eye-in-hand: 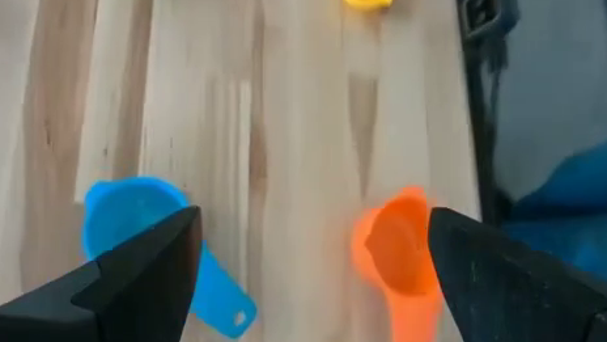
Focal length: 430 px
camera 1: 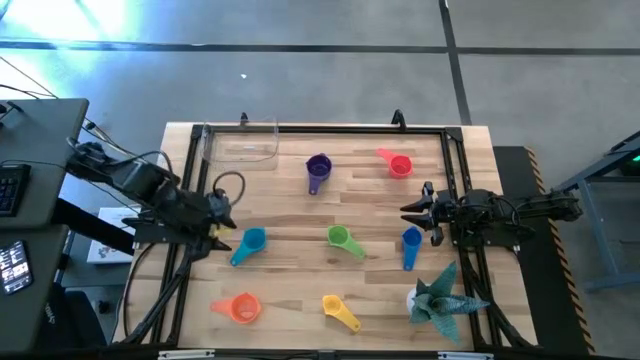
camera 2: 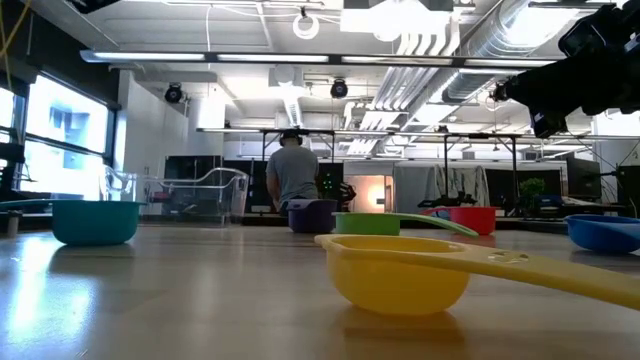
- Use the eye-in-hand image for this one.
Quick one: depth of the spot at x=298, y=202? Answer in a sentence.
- Relative to the camera, the spot at x=298, y=202 sits at a depth of 0.364 metres.
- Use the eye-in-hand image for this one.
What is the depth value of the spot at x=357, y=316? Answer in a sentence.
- The distance between the camera and the spot at x=357, y=316 comes out to 0.362 metres.
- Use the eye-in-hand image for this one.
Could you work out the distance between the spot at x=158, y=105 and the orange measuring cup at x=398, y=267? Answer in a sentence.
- The straight-line distance between the spot at x=158, y=105 and the orange measuring cup at x=398, y=267 is 0.234 metres.
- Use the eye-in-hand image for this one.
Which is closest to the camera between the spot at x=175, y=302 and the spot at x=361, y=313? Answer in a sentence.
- Comparing the spot at x=175, y=302 with the spot at x=361, y=313, the nearer to the camera is the spot at x=175, y=302.
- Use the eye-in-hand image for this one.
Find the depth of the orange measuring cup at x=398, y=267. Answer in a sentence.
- Measured from the camera, the orange measuring cup at x=398, y=267 is 0.343 metres away.
